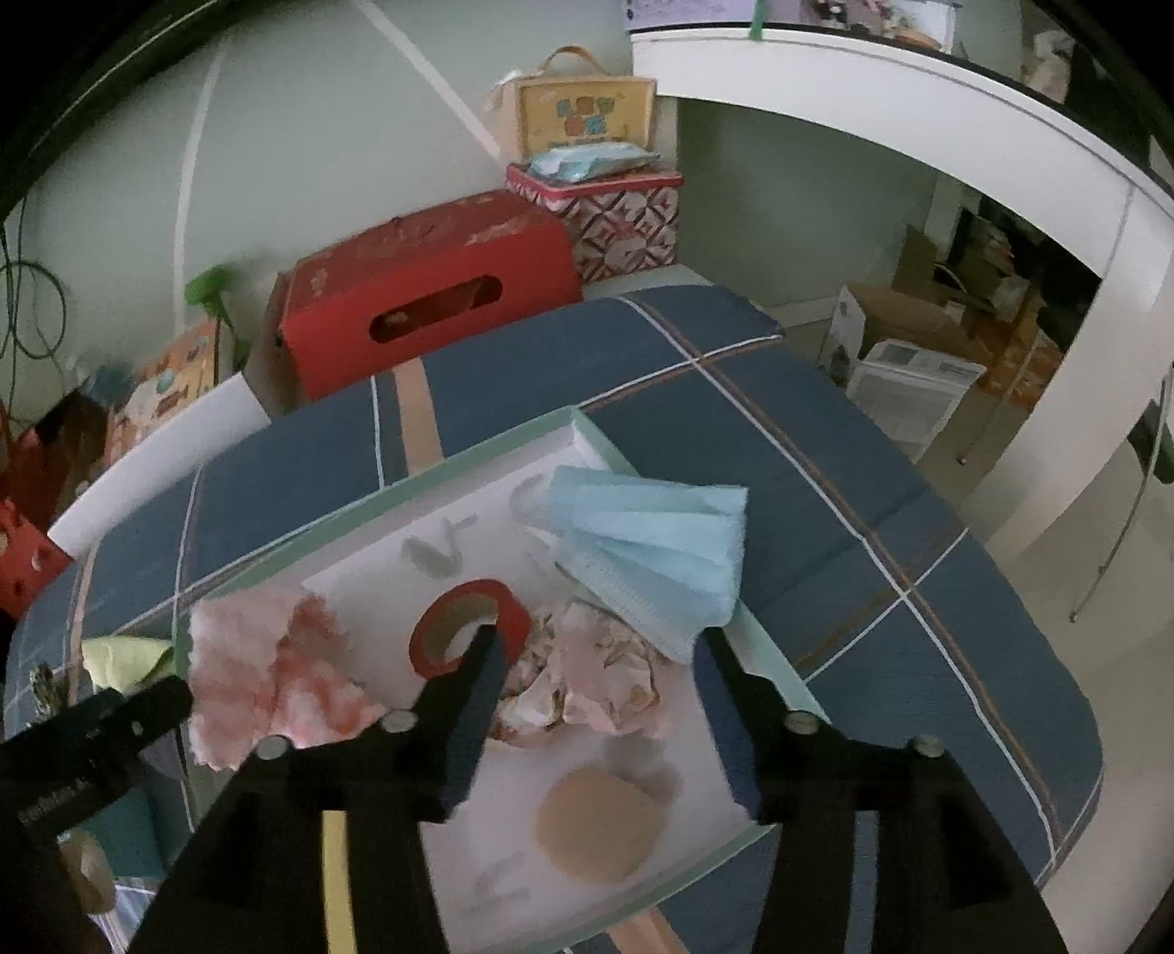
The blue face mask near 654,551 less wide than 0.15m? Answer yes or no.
yes
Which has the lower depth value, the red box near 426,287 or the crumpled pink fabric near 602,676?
the crumpled pink fabric
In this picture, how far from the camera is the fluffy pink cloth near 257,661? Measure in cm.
approximately 13.1cm
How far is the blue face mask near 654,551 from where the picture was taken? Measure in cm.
approximately 18.5cm
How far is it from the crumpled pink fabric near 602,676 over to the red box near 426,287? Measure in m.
approximately 0.424m
